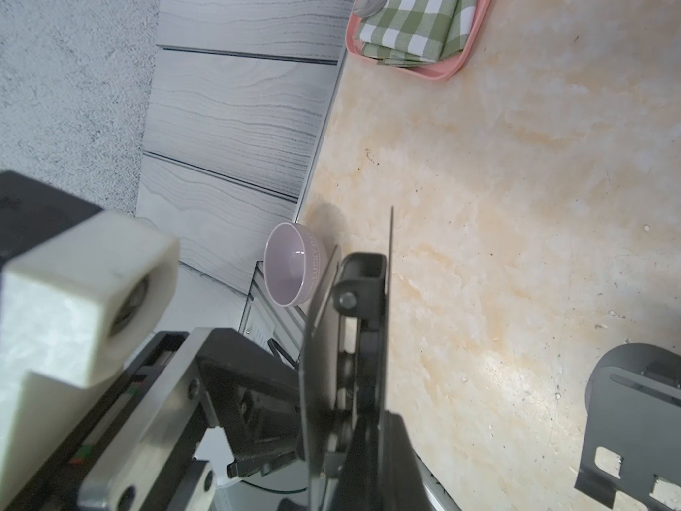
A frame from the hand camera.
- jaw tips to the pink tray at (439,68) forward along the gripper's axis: 0.351 metres
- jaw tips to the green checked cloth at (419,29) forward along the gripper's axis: 0.371 metres
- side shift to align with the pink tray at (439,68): 0.062 metres to the right
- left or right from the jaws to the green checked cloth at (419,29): right
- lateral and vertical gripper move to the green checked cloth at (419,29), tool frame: 0.039 metres to the right / 0.114 metres up
